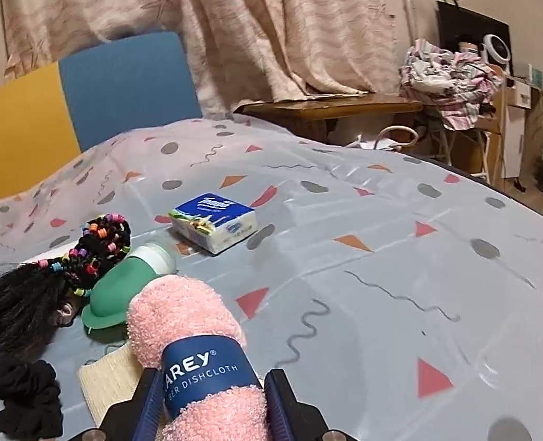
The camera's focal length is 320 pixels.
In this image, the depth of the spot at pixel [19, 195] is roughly 0.703 m.
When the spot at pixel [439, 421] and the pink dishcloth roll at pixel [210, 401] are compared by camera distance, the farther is the spot at pixel [439, 421].
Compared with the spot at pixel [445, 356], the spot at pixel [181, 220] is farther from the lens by 0.137 m.
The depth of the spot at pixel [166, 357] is 0.112 m.
